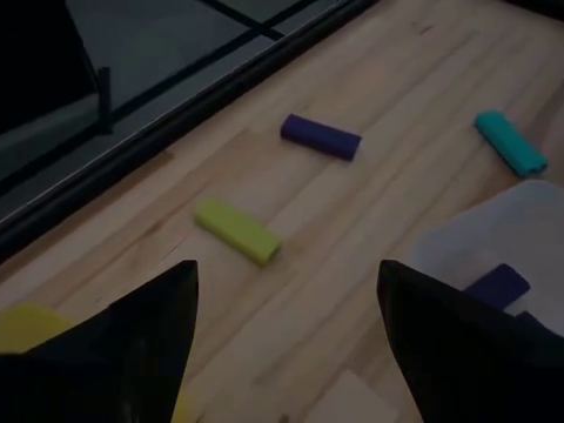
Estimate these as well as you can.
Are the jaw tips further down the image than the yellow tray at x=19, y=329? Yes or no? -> no
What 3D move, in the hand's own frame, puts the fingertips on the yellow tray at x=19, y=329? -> left by 0.148 m, down by 0.083 m and forward by 0.087 m
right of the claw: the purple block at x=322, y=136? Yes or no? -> yes
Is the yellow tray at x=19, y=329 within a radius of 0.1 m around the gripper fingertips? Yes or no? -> no
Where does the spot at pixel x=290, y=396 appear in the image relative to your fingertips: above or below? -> below
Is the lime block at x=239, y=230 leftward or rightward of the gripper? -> left
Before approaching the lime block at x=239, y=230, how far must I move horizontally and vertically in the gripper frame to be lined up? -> left by 0.024 m and down by 0.063 m
